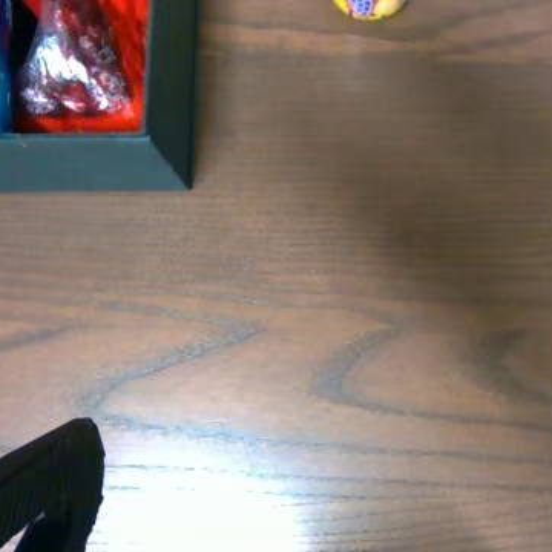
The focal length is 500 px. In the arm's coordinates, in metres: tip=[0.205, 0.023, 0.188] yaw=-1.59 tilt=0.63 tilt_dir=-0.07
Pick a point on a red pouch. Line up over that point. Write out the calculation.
Red pouch: pixel (82, 77)
Spot straight below the gripper: (324, 403)
Offset right in the image ≈ -0.136 m
Offset up in the image ≈ 0.176 m
Image right, in the arm's axes = (cos(yaw), sin(yaw)) = (cos(-1.59), sin(-1.59)) = (-0.019, -1.000)
Image up, in the arm's axes = (-sin(yaw), cos(yaw)) = (1.000, -0.019)
Move = offset right × image right + offset up × image up = -0.136 × (-0.019, -1.000) + 0.176 × (1.000, -0.019) = (0.179, 0.133) m
Target = tip + move = (0.205, 0.023) + (0.179, 0.133) = (0.384, 0.156) m
Distance to move = √(0.179² + 0.133²) = 0.223 m
Lined up before the move (within 0.02 m)? 0.223 ≥ 0.02, so no
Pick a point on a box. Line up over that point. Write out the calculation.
Box: pixel (135, 161)
Spot straight below the gripper: (324, 403)
Offset right in the image ≈ -0.100 m
Offset up in the image ≈ 0.124 m
Image right, in the arm's axes = (cos(yaw), sin(yaw)) = (cos(-1.59), sin(-1.59)) = (-0.019, -1.000)
Image up, in the arm's axes = (-sin(yaw), cos(yaw)) = (1.000, -0.019)
Move = offset right × image right + offset up × image up = -0.100 × (-0.019, -1.000) + 0.124 × (1.000, -0.019) = (0.126, 0.098) m
Target = tip + move = (0.205, 0.023) + (0.126, 0.098) = (0.331, 0.121) m
Distance to move = √(0.126² + 0.098²) = 0.160 m
Lined up before the move (within 0.02 m)? 0.160 ≥ 0.02, so no
